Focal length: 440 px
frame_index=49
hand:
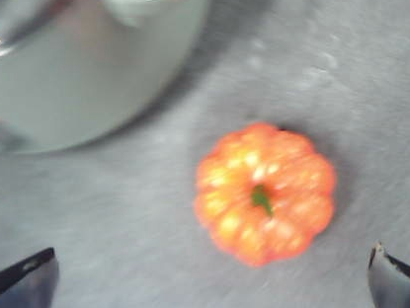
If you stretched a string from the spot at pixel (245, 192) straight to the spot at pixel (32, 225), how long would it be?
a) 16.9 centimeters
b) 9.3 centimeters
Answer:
a)
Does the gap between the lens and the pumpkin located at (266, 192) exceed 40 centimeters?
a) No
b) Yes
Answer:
a)
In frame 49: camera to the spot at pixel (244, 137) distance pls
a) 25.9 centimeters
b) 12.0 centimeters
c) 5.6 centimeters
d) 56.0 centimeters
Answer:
a)
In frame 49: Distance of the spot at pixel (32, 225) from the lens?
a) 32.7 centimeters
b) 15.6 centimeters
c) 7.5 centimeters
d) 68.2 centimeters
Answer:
a)
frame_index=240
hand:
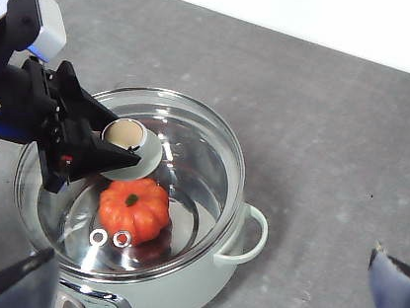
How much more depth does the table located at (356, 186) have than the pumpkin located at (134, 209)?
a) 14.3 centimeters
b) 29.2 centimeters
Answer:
a)
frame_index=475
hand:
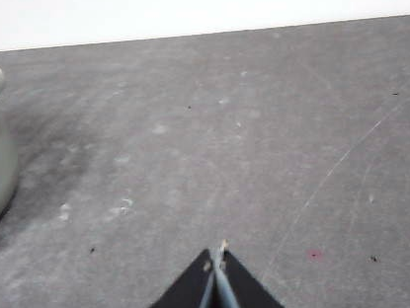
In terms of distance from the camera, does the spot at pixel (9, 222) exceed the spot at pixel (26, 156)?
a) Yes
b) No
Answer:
b)
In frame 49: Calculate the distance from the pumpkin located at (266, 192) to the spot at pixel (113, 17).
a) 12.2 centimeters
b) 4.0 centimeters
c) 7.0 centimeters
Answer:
a)
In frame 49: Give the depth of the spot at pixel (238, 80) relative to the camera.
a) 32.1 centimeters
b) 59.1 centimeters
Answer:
a)
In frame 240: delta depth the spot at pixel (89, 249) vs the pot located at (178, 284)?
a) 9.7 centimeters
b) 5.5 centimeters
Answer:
a)
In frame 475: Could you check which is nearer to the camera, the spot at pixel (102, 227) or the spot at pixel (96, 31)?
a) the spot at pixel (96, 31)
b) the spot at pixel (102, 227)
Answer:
b)
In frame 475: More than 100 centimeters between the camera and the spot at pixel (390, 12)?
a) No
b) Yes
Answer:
a)
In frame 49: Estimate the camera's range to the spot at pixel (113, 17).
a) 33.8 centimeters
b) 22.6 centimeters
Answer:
b)
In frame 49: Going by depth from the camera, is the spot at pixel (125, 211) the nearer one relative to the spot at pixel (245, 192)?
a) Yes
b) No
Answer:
b)
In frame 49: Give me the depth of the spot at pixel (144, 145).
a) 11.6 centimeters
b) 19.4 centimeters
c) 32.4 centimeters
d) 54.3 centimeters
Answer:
c)
